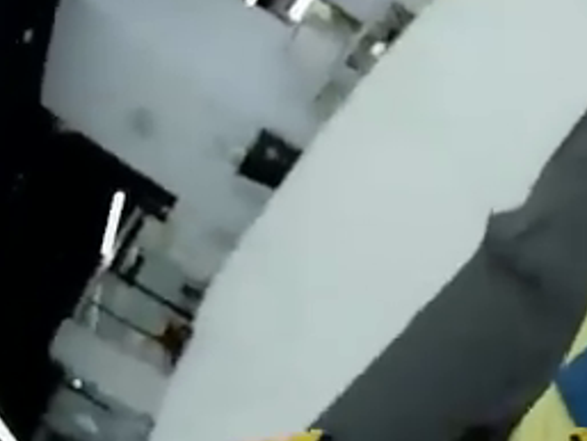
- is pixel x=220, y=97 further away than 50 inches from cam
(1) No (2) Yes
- 2
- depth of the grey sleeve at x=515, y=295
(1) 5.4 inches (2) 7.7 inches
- 2
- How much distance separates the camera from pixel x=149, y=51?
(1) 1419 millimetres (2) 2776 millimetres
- 2
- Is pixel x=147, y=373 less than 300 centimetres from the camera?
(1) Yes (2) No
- 2
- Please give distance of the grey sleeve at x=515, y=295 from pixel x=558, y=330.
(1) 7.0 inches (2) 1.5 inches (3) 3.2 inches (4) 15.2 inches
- 2
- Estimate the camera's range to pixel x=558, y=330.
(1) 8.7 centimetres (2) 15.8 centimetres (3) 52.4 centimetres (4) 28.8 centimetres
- 2
